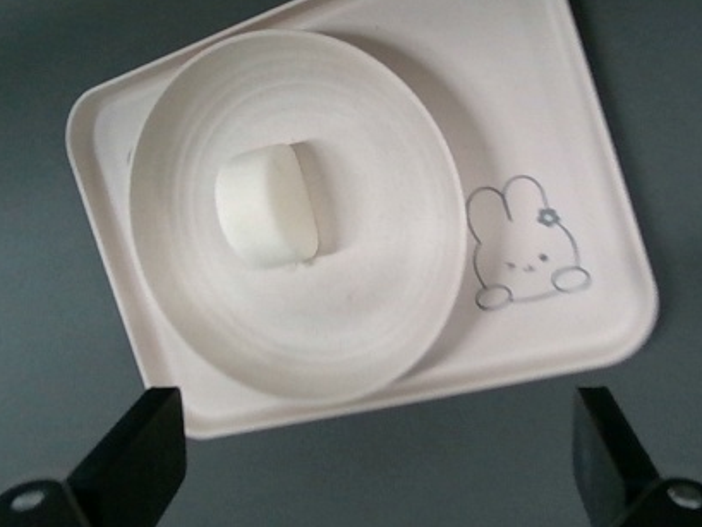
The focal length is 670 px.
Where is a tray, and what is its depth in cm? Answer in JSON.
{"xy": [467, 18], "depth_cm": 32.4}
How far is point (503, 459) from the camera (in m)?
0.349
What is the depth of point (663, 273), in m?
0.314
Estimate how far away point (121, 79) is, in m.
0.387
